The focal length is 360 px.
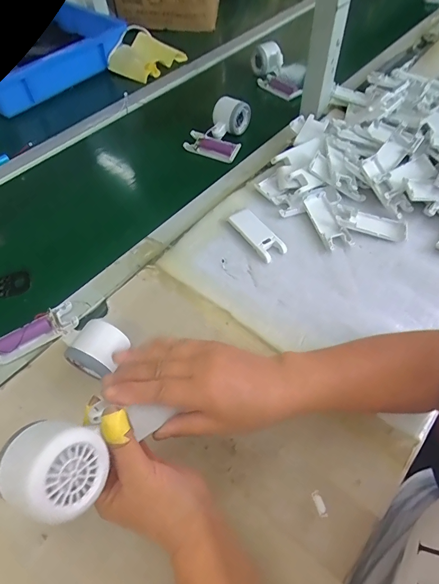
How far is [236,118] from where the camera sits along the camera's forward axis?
67.6 centimetres

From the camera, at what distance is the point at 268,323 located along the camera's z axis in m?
0.46

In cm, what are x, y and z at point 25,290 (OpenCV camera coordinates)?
(-27.7, -0.2, 51.2)

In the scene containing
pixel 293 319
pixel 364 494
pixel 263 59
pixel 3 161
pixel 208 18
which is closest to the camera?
pixel 364 494

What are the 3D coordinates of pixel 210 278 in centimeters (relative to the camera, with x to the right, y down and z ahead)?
(-1.3, -1.9, 50.5)

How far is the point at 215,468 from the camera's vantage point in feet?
1.21

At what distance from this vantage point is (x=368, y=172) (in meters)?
0.55

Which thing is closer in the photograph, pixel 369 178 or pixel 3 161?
pixel 369 178

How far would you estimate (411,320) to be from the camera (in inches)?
17.80

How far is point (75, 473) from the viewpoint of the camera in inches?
9.30

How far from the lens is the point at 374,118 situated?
61.4cm

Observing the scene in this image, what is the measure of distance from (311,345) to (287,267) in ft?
0.39

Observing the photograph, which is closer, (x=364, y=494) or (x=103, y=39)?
(x=364, y=494)

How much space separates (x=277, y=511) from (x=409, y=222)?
43.5 cm

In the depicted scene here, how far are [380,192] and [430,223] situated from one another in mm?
87

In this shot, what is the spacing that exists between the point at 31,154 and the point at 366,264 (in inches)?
24.62

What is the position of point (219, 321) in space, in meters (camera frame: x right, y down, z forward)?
(0.000, 0.039, 0.465)

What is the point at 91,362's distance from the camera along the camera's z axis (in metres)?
0.39

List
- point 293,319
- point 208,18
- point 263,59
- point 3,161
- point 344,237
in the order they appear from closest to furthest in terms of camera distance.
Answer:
point 293,319 < point 344,237 < point 3,161 < point 263,59 < point 208,18

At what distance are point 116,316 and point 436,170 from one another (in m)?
0.53

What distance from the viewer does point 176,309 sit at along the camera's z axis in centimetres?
47.5

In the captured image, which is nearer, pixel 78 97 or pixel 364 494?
pixel 364 494

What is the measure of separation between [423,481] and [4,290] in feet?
2.03
